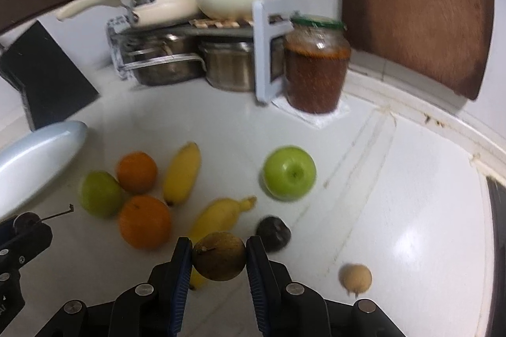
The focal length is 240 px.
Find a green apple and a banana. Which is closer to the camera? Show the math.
Green apple: at (290, 167), depth ≈ 20.5 cm
Banana: at (180, 176), depth ≈ 23.9 cm
Comparison: 20.5 < 23.9
Answer: green apple
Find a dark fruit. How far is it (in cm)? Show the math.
Location: (272, 231)
Edges: (264, 217), (282, 248)
Size in pixels = √((282 − 264)² + (248 − 217)²) = 36 px
Real size ≈ 2.9 cm
Depth = focal length × real size ÷ size in pixels = 240 × 2.9 ÷ 36 = 19.3 cm
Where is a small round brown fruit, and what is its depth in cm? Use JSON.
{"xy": [218, 256], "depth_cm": 11.1}
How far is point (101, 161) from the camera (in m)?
0.309
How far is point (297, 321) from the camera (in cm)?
6.1
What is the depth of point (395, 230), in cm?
18.8
